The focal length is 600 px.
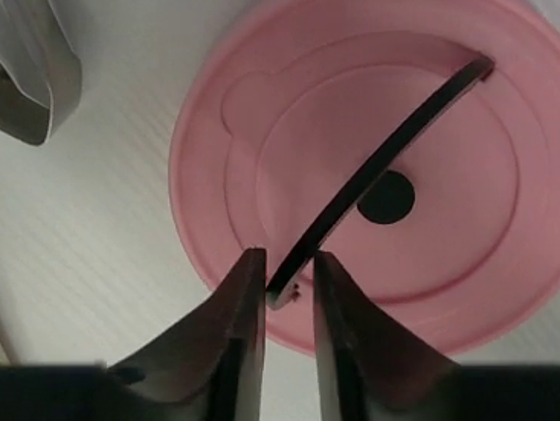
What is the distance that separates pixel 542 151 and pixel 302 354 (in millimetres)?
108

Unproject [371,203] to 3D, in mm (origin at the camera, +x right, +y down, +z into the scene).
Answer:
(26, -2, 168)

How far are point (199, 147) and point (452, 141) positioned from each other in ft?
0.228

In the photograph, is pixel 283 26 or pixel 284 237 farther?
pixel 284 237

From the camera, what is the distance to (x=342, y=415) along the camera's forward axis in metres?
0.067

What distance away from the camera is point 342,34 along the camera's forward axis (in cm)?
14.9

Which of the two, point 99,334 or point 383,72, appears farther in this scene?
point 99,334

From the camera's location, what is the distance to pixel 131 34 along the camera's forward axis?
0.549 ft

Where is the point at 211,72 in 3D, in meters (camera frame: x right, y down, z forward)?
(-0.018, -0.037, 0.158)

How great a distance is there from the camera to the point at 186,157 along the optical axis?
0.553 ft

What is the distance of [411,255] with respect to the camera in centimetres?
17.6

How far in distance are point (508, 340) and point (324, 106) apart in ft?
0.366

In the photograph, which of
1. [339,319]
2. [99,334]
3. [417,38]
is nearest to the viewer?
[339,319]

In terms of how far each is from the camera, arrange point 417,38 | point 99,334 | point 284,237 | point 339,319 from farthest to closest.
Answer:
point 99,334
point 284,237
point 417,38
point 339,319

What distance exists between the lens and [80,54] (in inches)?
6.74

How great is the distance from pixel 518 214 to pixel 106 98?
0.124 m

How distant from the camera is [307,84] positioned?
0.510 ft

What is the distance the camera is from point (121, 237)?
7.81 inches

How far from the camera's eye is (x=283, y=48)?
0.152 metres

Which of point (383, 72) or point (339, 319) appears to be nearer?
point (339, 319)

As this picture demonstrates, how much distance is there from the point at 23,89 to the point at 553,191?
15.3cm

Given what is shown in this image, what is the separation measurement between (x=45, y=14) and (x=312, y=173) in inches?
3.41

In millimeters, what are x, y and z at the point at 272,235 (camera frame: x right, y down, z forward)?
(-2, 7, 176)
